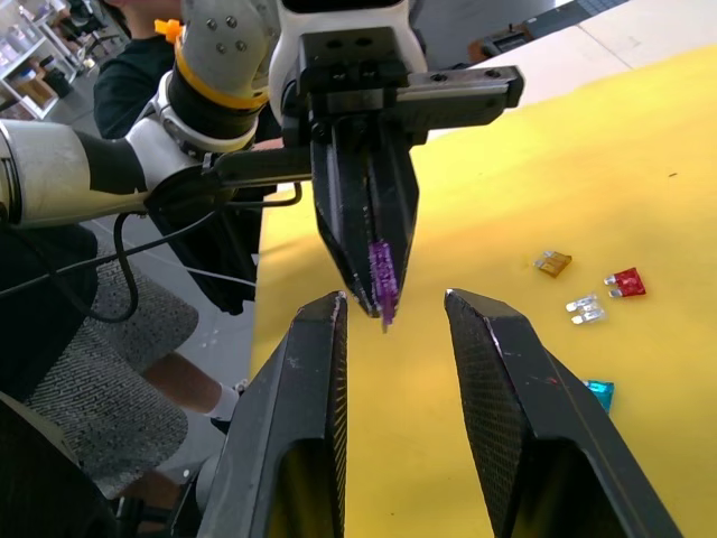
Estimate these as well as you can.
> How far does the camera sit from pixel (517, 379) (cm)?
roughly 6.5 cm
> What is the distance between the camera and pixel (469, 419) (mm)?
roughly 88 mm
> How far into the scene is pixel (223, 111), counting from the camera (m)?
roughly 0.275 m
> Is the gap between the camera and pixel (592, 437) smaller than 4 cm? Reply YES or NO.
NO
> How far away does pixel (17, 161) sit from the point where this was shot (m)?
roughly 0.250 m
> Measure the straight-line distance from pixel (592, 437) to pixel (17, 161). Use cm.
roughly 31.0 cm
